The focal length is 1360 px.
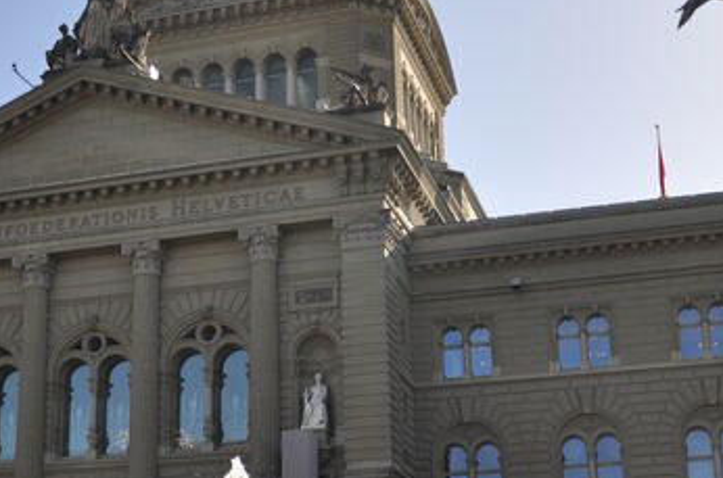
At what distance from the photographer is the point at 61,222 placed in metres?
44.4

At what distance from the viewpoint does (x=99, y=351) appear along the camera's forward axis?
1713 inches

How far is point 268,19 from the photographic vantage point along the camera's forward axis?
56.4m

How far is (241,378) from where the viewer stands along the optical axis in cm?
4229

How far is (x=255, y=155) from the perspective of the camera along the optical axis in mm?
42738

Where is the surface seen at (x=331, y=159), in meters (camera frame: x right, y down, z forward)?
(-0.95, -2.43, 41.95)

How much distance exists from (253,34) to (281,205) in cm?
1595

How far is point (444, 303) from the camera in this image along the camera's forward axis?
4407 cm

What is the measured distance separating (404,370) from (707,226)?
1008 cm

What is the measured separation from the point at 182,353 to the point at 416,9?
23.0 meters

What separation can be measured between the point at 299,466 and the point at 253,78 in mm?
21600

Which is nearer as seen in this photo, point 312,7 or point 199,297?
point 199,297

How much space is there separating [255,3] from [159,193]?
1529cm

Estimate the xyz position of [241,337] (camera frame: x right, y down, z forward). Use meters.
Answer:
(-3.76, 3.07, 42.29)

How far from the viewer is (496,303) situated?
43.7 m

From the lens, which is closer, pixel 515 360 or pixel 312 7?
pixel 515 360

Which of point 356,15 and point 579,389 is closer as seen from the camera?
point 579,389

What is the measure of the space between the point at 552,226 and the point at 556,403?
5.69m

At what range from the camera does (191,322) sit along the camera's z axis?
42879 millimetres

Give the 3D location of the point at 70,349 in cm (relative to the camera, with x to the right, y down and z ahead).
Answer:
(-953, 361, 4375)

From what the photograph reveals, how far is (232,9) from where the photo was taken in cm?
5643
